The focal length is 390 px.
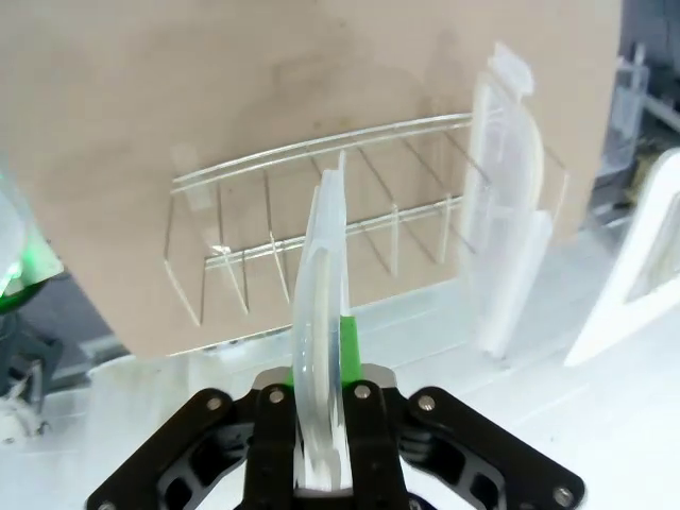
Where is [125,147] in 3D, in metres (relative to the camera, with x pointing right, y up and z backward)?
(-0.176, 0.093, -0.267)

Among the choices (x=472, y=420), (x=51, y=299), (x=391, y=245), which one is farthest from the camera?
(x=51, y=299)

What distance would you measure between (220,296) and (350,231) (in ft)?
0.494

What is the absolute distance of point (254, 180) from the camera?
312 mm

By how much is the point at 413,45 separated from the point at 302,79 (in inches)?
3.55

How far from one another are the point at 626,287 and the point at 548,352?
0.921m

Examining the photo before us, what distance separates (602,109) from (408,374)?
1.333 meters

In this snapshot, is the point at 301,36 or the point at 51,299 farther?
the point at 51,299

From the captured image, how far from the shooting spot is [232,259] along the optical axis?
14.11 inches

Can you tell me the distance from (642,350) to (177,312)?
1785 millimetres

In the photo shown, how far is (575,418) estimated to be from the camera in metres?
1.186

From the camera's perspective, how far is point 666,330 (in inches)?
52.75

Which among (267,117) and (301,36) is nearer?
(301,36)

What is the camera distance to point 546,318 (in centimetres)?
156.9

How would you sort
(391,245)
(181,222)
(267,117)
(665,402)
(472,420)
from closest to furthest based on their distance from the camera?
(472,420) < (267,117) < (181,222) < (391,245) < (665,402)

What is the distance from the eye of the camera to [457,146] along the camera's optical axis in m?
0.328

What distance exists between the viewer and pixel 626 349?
52.82 inches

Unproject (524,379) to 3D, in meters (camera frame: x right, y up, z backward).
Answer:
(0.713, -0.466, -1.369)

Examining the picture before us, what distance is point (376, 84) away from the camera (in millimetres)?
280

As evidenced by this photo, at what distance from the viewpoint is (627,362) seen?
129.1 centimetres

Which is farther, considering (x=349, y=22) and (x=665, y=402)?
(x=665, y=402)

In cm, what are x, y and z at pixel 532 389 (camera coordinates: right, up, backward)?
(73.4, -49.5, -132.7)

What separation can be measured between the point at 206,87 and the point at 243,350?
168.3cm
